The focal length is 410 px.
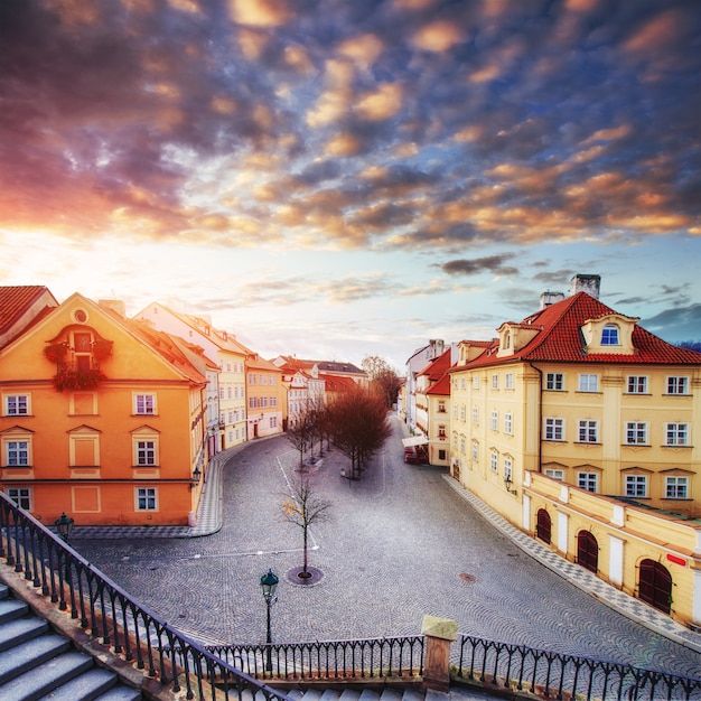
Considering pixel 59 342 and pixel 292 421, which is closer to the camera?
pixel 59 342

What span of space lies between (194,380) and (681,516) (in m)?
25.6

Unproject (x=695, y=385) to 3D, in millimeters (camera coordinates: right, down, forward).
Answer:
(16801, 1716, 19844)

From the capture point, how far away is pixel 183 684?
4926mm

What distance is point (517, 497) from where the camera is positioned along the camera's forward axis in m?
21.3

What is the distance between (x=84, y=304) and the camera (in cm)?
1947

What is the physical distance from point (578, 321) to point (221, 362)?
29.7 metres

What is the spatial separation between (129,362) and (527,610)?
19591 mm

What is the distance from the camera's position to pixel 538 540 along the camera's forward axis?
773 inches

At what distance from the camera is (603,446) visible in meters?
20.3

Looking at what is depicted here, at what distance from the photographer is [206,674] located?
905cm

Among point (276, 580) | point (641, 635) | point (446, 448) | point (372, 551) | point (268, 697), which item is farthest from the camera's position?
point (446, 448)

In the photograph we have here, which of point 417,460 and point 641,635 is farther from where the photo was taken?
point 417,460

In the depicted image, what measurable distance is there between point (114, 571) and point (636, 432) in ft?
78.3

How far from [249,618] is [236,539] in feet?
22.0

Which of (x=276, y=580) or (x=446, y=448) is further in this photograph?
(x=446, y=448)

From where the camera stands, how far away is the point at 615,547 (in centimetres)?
1534

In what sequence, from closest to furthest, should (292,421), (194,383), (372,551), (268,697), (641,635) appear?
(268,697), (641,635), (372,551), (194,383), (292,421)

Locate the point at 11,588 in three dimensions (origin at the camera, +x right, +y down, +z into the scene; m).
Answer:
(-4.53, 3.18, 5.46)

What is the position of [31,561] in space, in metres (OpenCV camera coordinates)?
(-4.71, 3.12, 6.03)

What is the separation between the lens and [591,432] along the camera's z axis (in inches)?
803

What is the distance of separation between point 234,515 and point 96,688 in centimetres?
1859

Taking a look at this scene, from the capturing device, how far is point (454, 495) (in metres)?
27.6
